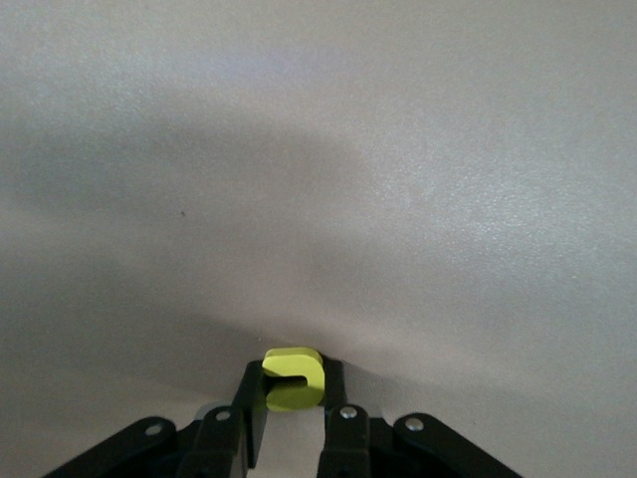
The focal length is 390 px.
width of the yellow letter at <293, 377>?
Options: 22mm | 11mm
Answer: 22mm
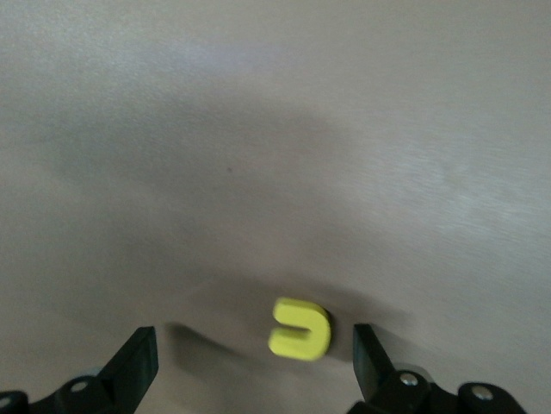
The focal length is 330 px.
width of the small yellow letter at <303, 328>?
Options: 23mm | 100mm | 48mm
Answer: 23mm
